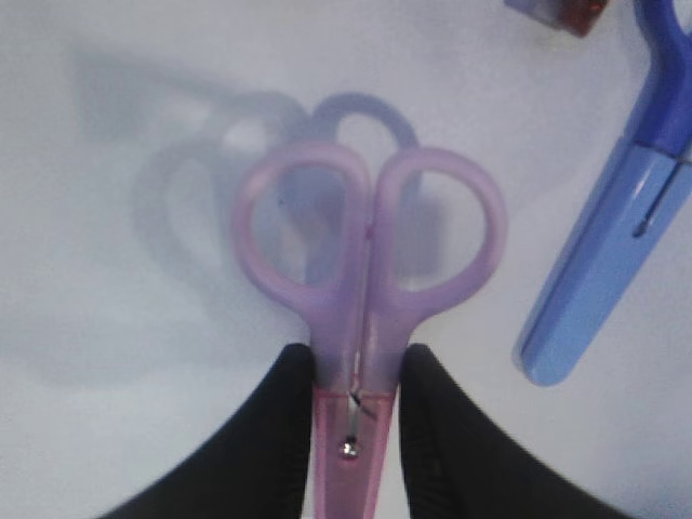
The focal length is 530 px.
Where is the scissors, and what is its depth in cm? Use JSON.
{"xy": [650, 186], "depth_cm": 12.7}
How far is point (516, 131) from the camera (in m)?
0.12
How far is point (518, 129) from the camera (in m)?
0.12
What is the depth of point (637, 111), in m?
0.13
